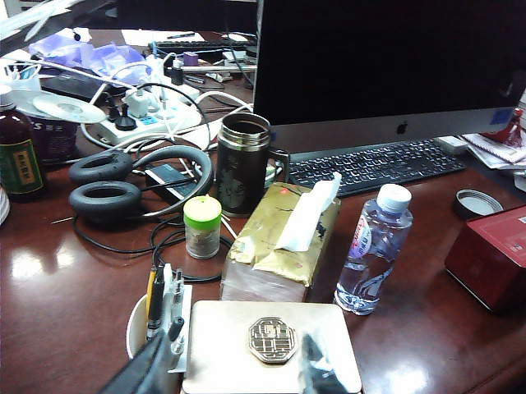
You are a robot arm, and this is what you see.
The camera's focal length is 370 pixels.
Input: Moving the wooden box at pixel [271, 344] toward the pen holder at pixel [135, 328]: is that a move to the left or to the right in this view?
Output: left
Input: Does 400 mm of forward motion overshoot the wooden box at pixel [271, 344], in terms of where the gripper's fingertips end up? (yes/no)
Output: Yes
Input: Considering only up and down in the image, which one takes the gripper toward the wooden box at pixel [271, 344]?
Output: down
